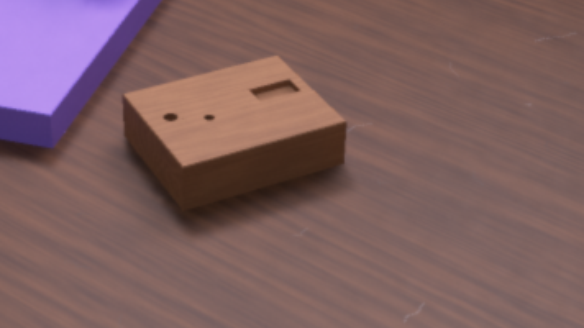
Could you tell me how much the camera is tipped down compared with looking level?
35 degrees.
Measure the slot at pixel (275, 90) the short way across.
1 cm.
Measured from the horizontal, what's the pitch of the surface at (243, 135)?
0 degrees.
